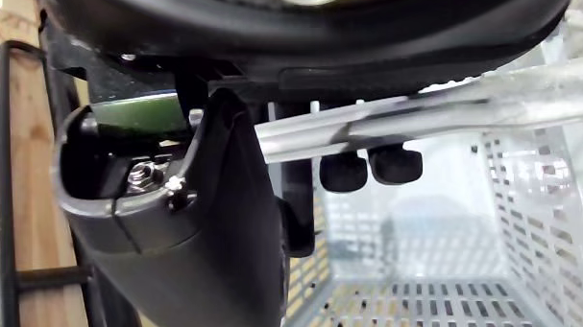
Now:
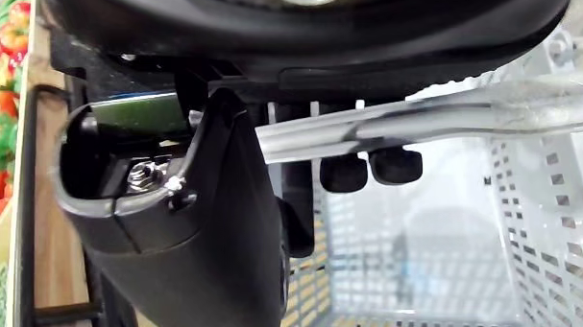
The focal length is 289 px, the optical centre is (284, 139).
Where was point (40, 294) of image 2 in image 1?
[22, 257]
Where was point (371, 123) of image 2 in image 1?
moved
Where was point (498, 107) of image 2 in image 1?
moved
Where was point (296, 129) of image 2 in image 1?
moved
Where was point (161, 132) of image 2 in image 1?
on the gripper
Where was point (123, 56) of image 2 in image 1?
on the gripper
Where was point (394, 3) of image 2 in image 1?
on the gripper
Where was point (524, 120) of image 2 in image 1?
moved
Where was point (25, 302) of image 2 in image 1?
[5, 266]
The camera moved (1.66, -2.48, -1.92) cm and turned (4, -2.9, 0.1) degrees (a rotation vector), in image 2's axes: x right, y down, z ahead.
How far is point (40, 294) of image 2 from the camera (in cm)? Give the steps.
In image 1: (22, 257)
Lens distortion: small
Corrected for the turn = (22, 257) rotated by (-4, 2.9, -0.1) degrees = (40, 276)
Parallax in y = 276 - 294 = -18 px
Pixels from centre = 276 - 139 = 137 px
Depth = (focal length * move down - pixels from centre * move ahead) / parallax = (289 * (-2.48) - 137 * (-1.92)) / (-18) = (-716.72 - (-263.04)) / (-18) = -453.68 / (-18) = 25.2 cm
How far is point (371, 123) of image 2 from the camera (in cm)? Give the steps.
In image 1: it moved, so can't triangulate
Estimated depth: about 9.6 cm
